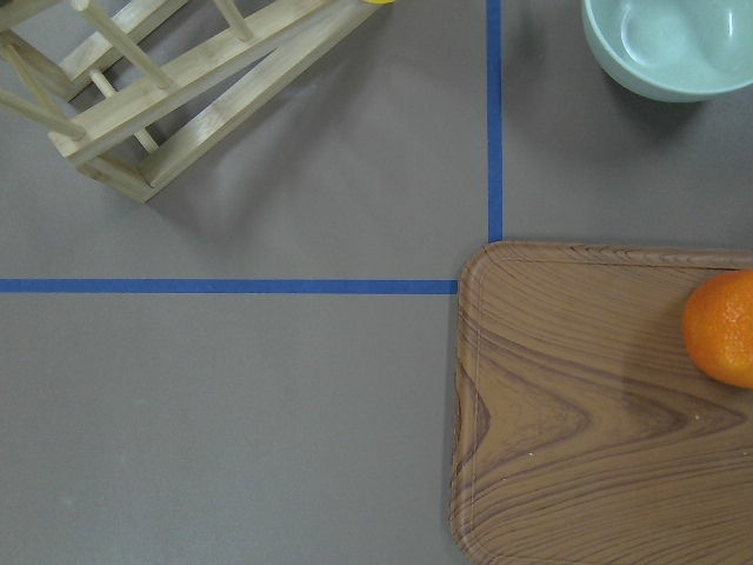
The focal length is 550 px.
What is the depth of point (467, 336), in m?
0.36
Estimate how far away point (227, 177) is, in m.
0.40
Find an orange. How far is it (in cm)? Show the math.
Position in the image: (719, 330)
Opposite edges: (717, 276), (717, 379)
Span in pixels = 379 - 276 = 103 px
Real span ~ 6.2 cm
Distance from the camera = focal length * real span / span in pixels = 550 * 6.2 / 103 = 33.1 cm
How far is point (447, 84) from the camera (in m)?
0.39
